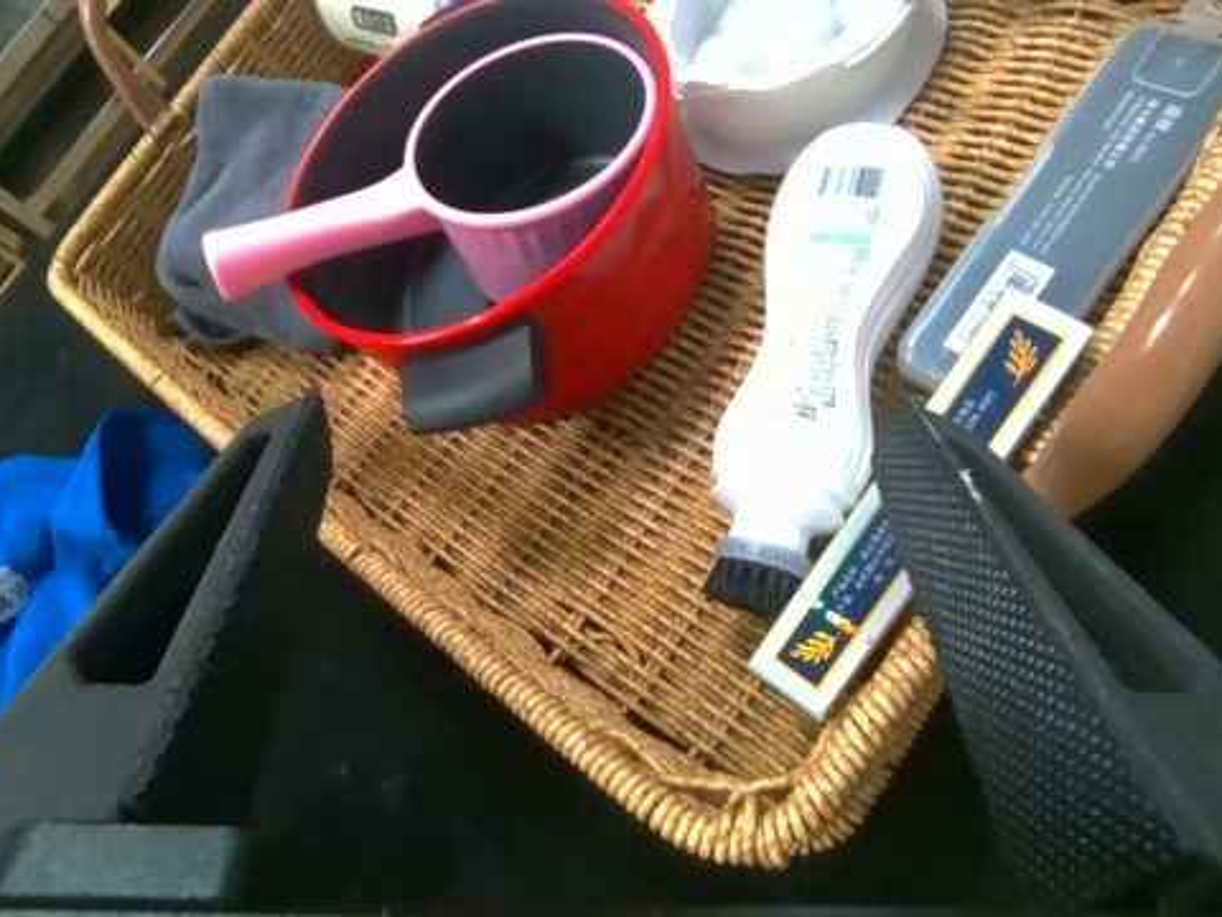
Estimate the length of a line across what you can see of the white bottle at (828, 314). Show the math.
Actual span ≈ 14.5 cm
Edges: (744, 608), (882, 126)
Apparent span = sqrt((882 - 744)^2 + (608 - 126)^2) = 501 px
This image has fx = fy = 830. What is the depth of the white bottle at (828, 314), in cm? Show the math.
Depth = focal length * actual span / apparent span = 830 * 14.5 / 501 = 24.0 cm
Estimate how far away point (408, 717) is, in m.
0.285
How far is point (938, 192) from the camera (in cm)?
23.0
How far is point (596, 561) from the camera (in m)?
0.271
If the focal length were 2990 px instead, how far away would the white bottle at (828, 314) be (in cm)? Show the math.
Depth = focal length * actual span / apparent span = 2990 * 14.5 / 501 = 86.5 cm
